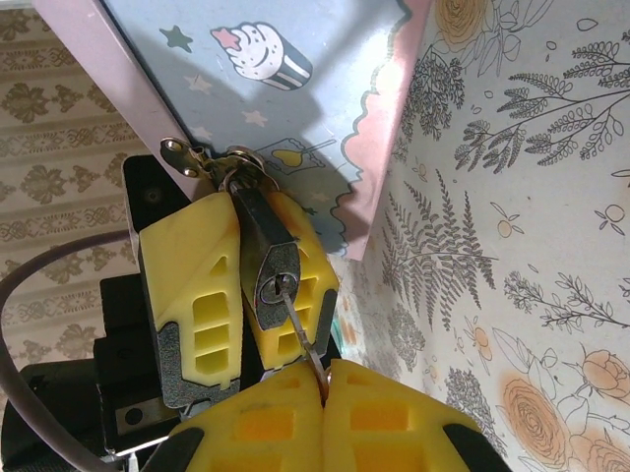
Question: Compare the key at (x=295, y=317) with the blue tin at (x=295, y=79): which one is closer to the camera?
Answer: The blue tin

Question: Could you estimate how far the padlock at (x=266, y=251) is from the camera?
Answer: Roughly 9.5 centimetres

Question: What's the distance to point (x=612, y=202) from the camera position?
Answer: Roughly 11.7 centimetres

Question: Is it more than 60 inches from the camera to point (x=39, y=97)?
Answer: No

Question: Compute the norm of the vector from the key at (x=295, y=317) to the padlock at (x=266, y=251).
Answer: Roughly 2.1 centimetres

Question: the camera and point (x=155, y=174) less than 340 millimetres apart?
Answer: Yes

